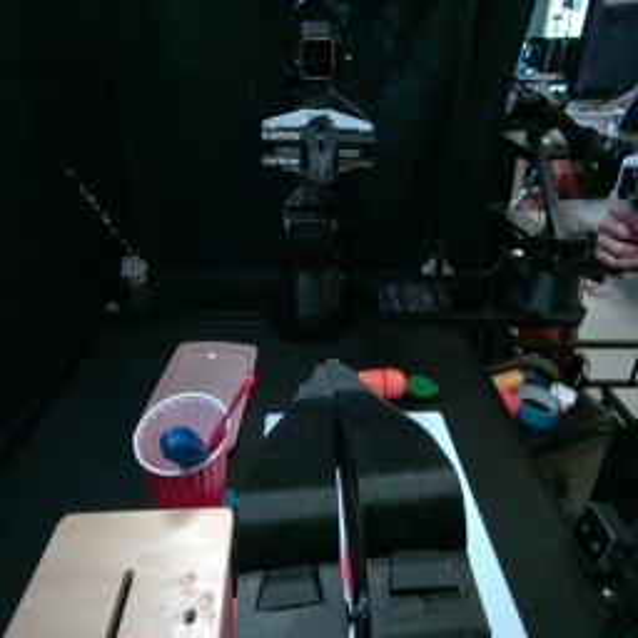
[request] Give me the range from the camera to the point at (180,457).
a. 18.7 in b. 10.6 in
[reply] b
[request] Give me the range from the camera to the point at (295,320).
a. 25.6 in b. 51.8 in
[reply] a
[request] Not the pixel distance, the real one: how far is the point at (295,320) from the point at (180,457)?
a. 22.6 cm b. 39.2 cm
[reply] b
